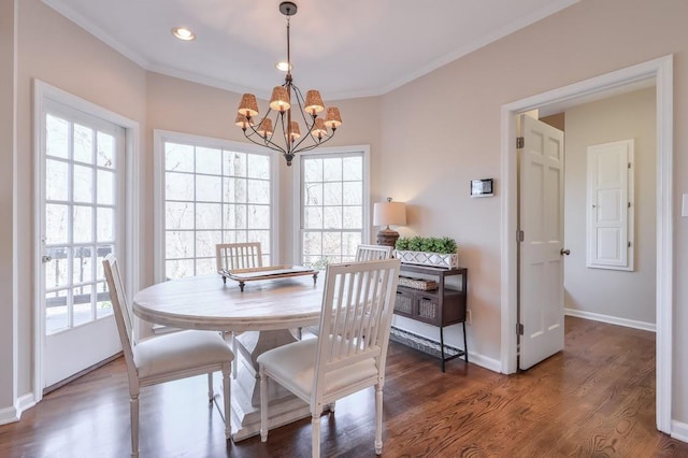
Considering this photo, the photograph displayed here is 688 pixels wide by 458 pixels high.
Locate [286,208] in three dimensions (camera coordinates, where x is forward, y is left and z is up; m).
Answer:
(4.04, 0.71, 0.26)

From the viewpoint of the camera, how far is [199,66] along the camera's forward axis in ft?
10.5

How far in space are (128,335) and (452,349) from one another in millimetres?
2544

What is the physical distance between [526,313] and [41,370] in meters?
3.62

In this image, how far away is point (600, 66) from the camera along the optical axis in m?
2.12

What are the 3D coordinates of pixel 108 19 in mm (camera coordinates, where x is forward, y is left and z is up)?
(2482, 1804, 1599)

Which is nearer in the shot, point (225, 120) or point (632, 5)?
point (632, 5)

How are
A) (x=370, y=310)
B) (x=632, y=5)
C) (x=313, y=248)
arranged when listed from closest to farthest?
(x=370, y=310) < (x=632, y=5) < (x=313, y=248)

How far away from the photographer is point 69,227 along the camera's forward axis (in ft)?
8.33

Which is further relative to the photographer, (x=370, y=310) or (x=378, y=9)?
(x=378, y=9)

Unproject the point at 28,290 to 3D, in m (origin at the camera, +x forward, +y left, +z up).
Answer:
(2.14, 2.08, -0.41)

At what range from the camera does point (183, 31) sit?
260cm

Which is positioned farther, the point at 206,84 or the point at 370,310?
the point at 206,84

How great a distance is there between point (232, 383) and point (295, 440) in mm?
713

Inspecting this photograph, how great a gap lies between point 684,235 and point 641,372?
151cm

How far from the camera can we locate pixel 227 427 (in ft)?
5.89

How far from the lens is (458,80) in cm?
297

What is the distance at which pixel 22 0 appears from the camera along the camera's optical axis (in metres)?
2.08

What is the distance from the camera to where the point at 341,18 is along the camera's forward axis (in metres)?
2.44

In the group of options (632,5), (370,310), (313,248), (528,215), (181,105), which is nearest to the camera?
(370,310)

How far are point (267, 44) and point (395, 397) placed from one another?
299cm

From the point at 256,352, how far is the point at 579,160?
15.0 ft

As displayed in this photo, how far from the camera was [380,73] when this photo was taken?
11.1 ft
